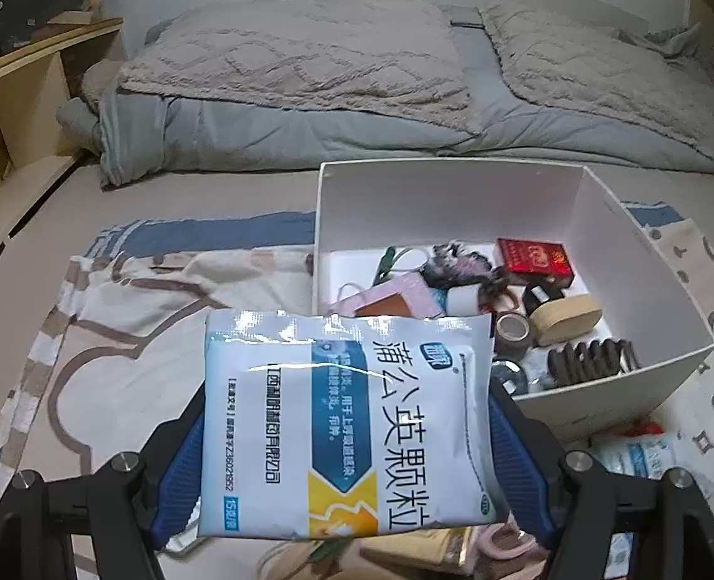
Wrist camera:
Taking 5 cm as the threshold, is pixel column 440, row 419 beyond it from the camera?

Yes

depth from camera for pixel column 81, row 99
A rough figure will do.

59 cm, roughly.

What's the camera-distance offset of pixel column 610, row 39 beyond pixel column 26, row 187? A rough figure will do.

Looks like 17 cm.

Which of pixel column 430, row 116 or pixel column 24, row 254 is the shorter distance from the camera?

Pixel column 24, row 254 is nearer the lens.

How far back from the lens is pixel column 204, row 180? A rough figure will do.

62 cm or so.

